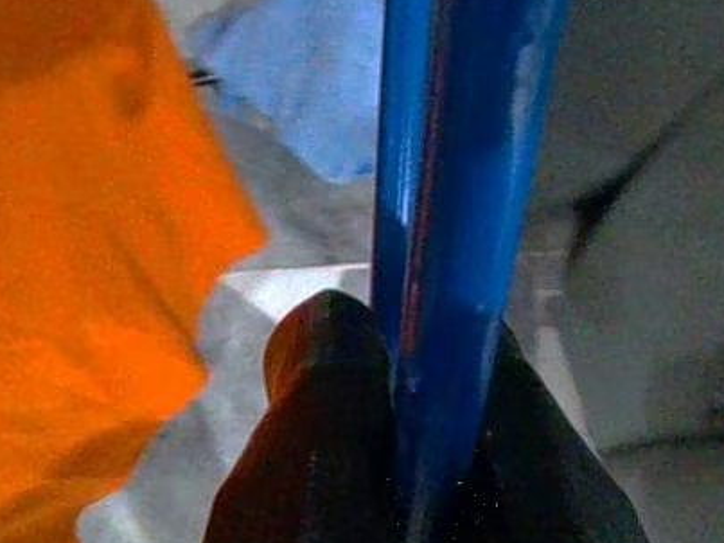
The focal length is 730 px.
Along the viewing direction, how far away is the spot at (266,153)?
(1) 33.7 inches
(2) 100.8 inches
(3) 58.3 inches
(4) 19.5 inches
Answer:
1
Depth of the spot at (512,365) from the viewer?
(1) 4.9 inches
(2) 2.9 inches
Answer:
2
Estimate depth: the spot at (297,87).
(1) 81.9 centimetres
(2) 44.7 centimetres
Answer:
1
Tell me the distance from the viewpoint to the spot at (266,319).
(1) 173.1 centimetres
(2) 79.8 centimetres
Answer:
2
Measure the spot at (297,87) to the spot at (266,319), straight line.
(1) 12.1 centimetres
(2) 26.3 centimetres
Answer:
2
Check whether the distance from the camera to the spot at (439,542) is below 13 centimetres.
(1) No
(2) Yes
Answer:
2
